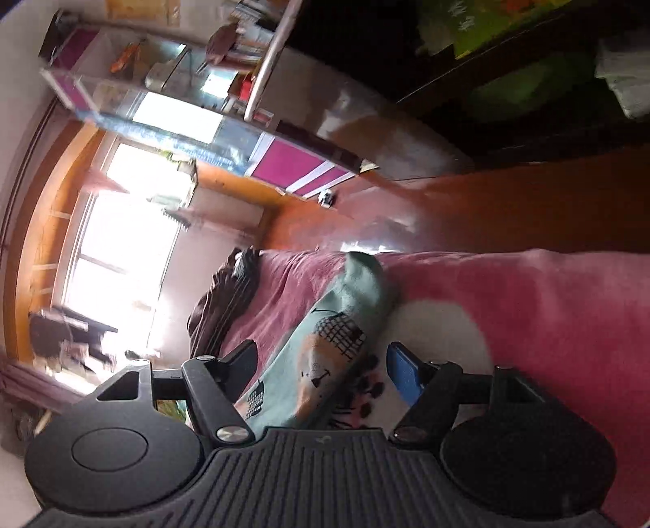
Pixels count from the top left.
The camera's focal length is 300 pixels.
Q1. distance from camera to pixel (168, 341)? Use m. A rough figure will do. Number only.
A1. 3.2

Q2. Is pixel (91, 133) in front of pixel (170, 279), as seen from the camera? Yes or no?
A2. yes

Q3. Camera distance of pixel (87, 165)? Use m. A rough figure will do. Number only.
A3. 2.6

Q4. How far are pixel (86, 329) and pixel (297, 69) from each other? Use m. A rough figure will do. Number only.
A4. 3.0

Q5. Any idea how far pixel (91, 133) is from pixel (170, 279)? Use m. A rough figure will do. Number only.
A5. 1.9

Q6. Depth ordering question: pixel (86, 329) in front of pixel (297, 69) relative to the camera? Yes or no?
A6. no

